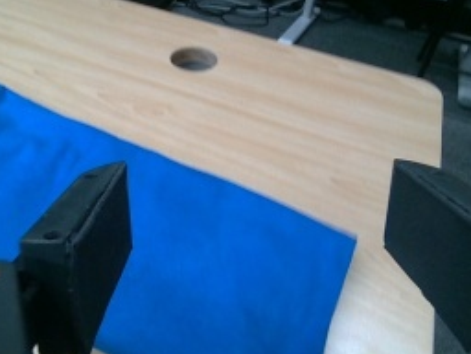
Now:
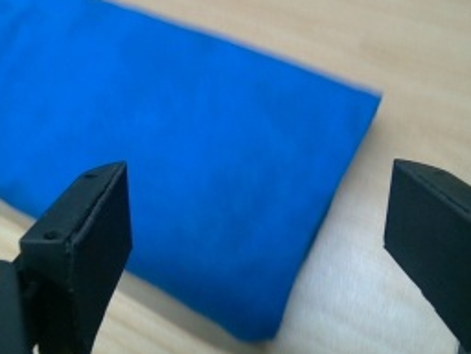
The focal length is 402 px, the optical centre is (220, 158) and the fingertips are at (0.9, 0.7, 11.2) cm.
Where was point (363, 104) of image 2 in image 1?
[344, 244]
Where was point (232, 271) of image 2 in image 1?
out of view
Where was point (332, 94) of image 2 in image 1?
[320, 234]
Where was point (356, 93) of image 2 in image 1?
[338, 233]
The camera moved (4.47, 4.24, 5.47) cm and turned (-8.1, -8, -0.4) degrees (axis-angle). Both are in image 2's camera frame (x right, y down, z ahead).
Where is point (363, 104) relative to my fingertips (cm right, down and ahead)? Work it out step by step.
Match in image 1: (344, 244)
Lens distortion: small
With the camera's turn undone = (344, 244) rotated by (8.1, 8, 0.4) degrees = (405, 190)
Parallax in y = 190 − 104 = 86 px
Pixels from centre = 190 − 158 = 32 px
Depth = (focal length × move down − pixels from centre × move ahead) ÷ parallax = (402 × 4.24 − 32 × 5.47) ÷ 86 = (1704.48 − 175.04) ÷ 86 = 1529.44 ÷ 86 = 17.8 cm
Right of the camera = (x − centre x) × depth ÷ focal length = (363 − 220) × 17.8 ÷ 402 = 6.3 cm
Down from the camera = (y − centre y) × depth ÷ focal length = (104 − 158) × 17.8 ÷ 402 = -2.4 cm
From the fingertips = (right, down, depth) − fingertips = (6.3, -2.4, 17.8) − (0.9, 0.7, 11.2) = (5.4, -3.1, 6.6) cm
If I closed now, would that point be between the fingertips? no
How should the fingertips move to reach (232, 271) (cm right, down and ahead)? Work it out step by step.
Match in image 1: out of view, so can't triangulate
Depth by eye ≈ 14.9 cm
Right of the camera = (x − centre x) × depth ÷ focal length = (232 − 220) × 14.9 ÷ 402 = 0.4 cm
Down from the camera = (y − centre y) × depth ÷ focal length = (271 − 158) × 14.9 ÷ 402 = 4.2 cm
From the fingertips = (right, down, depth) − fingertips = (0.4, 4.2, 14.9) − (0.9, 0.7, 11.2) = (-0.5, 3.5, 3.7) cm
If I closed now, would that point be between the fingertips? no
